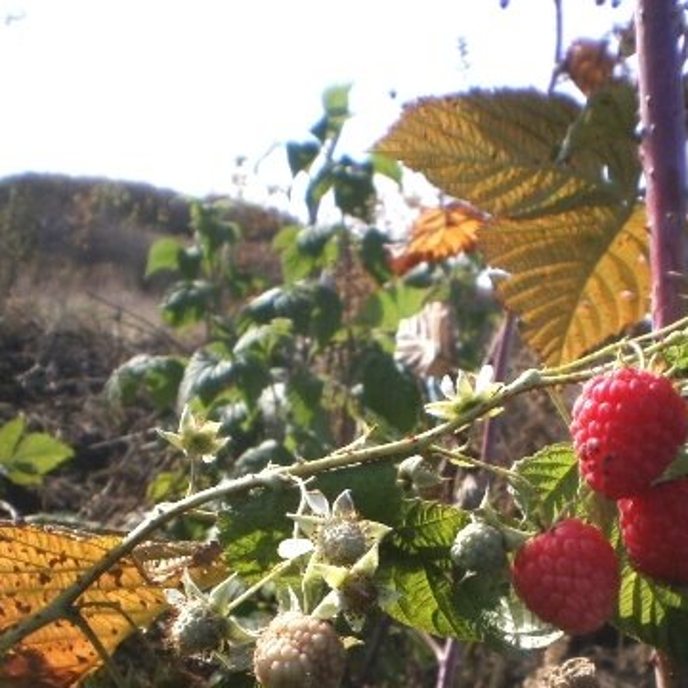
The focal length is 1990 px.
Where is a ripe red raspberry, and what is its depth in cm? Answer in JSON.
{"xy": [627, 430], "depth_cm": 32.7}
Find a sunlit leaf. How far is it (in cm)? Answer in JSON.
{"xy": [50, 570], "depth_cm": 36.5}
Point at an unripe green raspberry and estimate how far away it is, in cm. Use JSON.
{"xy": [299, 660], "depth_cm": 31.5}
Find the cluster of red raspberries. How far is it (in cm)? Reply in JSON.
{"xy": [646, 505], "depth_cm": 34.1}
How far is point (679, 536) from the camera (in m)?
0.338
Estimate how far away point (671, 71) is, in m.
0.411
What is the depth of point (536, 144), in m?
0.443
